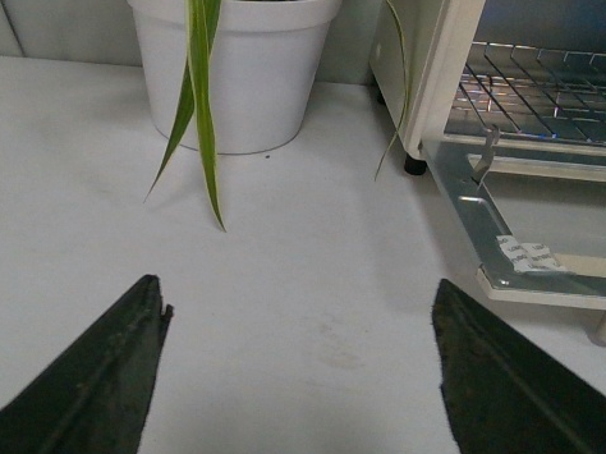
Q: Are my finger tips less than 80 cm off from the oven at <565, 147>?
A: yes
